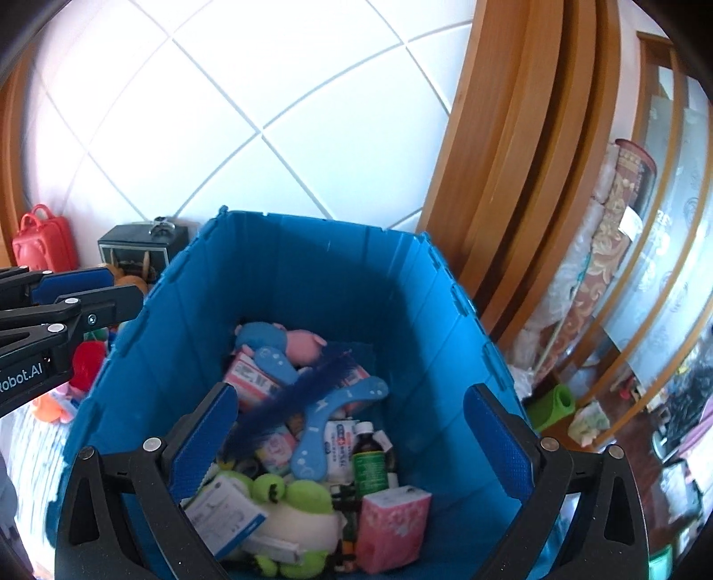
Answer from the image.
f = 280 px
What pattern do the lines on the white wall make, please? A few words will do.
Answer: A diagonal diamond grid
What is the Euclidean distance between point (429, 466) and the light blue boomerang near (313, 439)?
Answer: 17.4 cm.
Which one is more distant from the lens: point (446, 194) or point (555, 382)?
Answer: Point (555, 382).
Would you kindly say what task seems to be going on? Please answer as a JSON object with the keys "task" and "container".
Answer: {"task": "picking up or placing items with a gripper", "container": "blue bin"}
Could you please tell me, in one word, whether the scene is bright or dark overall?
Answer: Bright
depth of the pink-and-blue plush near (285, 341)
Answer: 52.4 cm.
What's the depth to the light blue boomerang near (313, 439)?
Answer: 37.5 cm.
